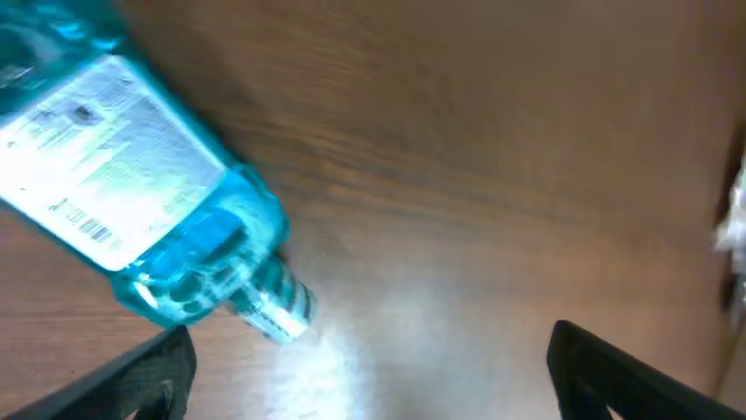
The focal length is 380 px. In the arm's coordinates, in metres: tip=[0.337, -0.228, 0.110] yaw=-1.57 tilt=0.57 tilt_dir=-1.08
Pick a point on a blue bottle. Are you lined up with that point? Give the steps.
Blue bottle: pixel (122, 193)
Going straight down, the gripper lands at: (276, 250)
Error right in the picture ≈ -0.055 m
Error up in the picture ≈ 0.030 m
Picture right, in the arm's axes = (cos(yaw), sin(yaw)) = (cos(-1.57), sin(-1.57)) = (0.001, -1.000)
Picture up, in the arm's axes = (-sin(yaw), cos(yaw)) = (1.000, 0.001)
Move = error right × picture right + error up × picture up = -0.055 × (0.001, -1.000) + 0.030 × (1.000, 0.001) = (0.030, 0.055) m
Target = tip + move = (0.337, -0.228) + (0.030, 0.055) = (0.367, -0.173) m
Distance to move = √(0.030² + 0.055²) = 0.063 m
Lined up (within 0.02 m)? 0.063 ≥ 0.02, so no
